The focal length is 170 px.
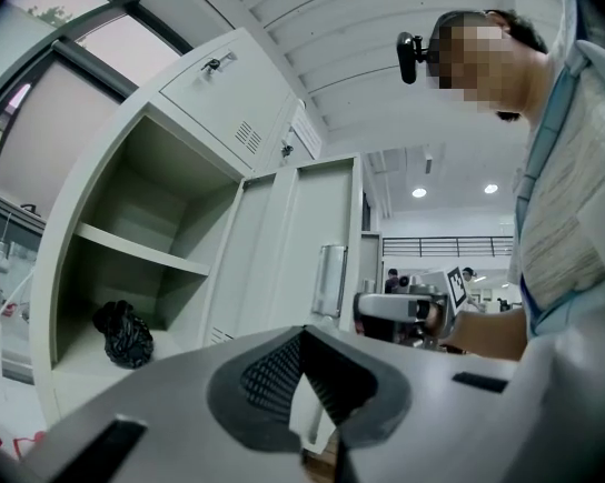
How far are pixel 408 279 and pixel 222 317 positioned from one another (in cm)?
32.4

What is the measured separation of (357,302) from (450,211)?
712.1 cm

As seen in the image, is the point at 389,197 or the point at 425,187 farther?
the point at 389,197

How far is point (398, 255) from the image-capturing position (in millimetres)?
5559

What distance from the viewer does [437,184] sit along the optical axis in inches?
170.77

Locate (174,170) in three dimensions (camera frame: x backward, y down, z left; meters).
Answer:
(-0.364, -0.193, 0.341)

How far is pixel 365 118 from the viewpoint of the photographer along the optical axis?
57.98 inches

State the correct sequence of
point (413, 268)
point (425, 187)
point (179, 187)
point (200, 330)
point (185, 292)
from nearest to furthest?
point (200, 330) → point (185, 292) → point (179, 187) → point (425, 187) → point (413, 268)

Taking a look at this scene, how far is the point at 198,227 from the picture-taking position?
0.450 m

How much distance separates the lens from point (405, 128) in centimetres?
128.4

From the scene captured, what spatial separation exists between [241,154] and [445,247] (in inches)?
265.96

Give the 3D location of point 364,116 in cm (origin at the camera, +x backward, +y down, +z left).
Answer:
(-145.2, -130.0, -63.6)

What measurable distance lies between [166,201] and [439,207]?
734.4 centimetres

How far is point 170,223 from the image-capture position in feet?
1.759

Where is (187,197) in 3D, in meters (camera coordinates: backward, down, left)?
(-0.545, -0.169, 0.429)

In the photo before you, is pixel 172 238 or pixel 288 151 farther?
pixel 172 238

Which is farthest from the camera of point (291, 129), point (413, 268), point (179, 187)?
point (413, 268)

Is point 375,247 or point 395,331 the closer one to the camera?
point 395,331

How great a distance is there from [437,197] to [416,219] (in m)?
1.095

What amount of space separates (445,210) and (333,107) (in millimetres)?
6028

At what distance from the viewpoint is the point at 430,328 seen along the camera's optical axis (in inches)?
7.02

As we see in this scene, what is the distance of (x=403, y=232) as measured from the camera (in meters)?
5.585

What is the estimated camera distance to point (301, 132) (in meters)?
0.571
